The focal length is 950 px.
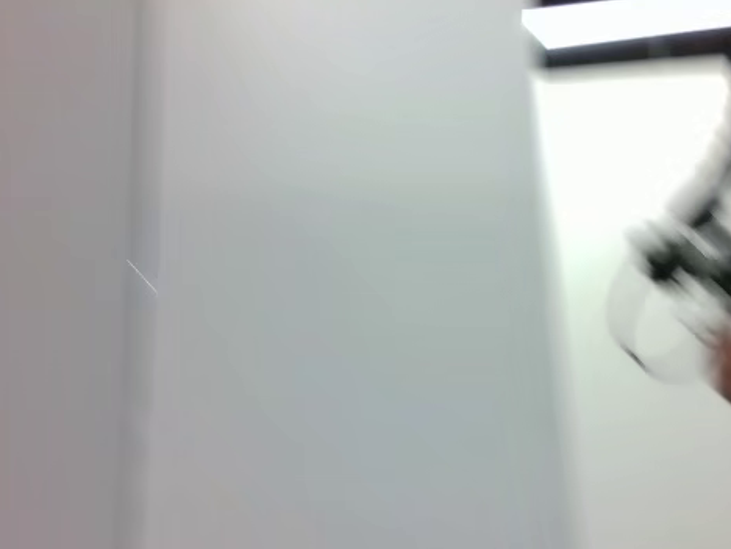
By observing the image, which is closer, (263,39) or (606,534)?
(263,39)

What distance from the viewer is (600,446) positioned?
176.5 centimetres

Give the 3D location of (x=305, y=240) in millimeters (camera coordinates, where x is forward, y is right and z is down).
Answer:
(892, -56, -32)

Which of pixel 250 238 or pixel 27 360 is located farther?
pixel 250 238

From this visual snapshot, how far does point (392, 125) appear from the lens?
2.948ft

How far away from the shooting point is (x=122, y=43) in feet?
2.979

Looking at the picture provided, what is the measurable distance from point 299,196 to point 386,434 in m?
0.238

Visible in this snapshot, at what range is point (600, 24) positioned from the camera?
2354mm

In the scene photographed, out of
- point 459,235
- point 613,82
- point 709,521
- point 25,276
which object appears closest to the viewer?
point 25,276

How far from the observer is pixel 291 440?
859mm

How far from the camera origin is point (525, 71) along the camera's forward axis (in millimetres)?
891

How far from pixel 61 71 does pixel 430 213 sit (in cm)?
34.1

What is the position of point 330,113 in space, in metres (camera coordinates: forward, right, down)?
(0.912, -0.033, -0.154)

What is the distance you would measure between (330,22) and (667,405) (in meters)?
1.138

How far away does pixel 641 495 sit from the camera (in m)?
1.729

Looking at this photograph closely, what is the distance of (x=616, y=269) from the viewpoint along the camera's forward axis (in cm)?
191.2

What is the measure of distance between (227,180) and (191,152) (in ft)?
0.160

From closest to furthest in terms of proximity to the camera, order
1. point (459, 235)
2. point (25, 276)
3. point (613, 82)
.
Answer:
1. point (25, 276)
2. point (459, 235)
3. point (613, 82)

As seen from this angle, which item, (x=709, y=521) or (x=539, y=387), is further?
(x=709, y=521)

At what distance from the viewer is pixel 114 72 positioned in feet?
2.935

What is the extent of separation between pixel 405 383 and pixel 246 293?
174 millimetres

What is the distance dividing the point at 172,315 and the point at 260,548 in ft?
0.756

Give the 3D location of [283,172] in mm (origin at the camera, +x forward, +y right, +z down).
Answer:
(910, -78, -97)
